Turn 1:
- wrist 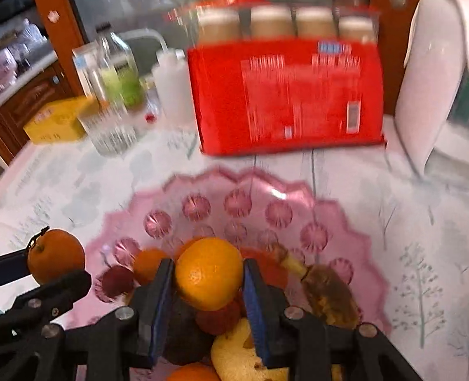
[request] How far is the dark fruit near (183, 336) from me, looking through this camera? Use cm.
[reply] 17.1
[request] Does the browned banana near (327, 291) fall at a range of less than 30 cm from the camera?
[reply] yep
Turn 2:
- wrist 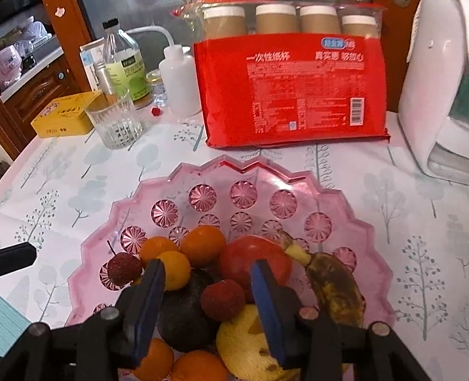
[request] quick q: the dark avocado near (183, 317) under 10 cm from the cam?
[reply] nope
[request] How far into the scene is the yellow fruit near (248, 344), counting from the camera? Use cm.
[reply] 15.5
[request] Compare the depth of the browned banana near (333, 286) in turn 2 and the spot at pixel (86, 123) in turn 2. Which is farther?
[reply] spot at pixel (86, 123) in turn 2
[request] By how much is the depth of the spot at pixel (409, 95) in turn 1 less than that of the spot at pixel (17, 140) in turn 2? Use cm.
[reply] 58.7
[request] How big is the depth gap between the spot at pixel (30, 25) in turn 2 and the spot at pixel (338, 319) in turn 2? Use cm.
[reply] 76.0
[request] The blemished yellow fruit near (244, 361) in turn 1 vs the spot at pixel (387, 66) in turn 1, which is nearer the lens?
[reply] blemished yellow fruit near (244, 361) in turn 1
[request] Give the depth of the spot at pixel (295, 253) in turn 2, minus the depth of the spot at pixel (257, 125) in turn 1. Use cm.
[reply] -12.1
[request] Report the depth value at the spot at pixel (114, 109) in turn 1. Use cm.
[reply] 34.7
